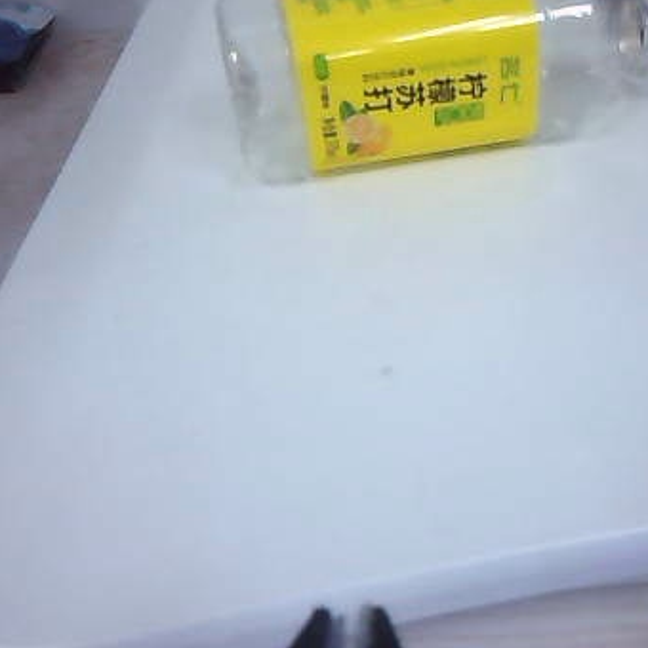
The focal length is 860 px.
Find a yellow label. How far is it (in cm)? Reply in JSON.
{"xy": [416, 63], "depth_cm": 29.2}
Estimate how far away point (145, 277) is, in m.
0.279
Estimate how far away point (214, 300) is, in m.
0.267
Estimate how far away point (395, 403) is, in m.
0.230
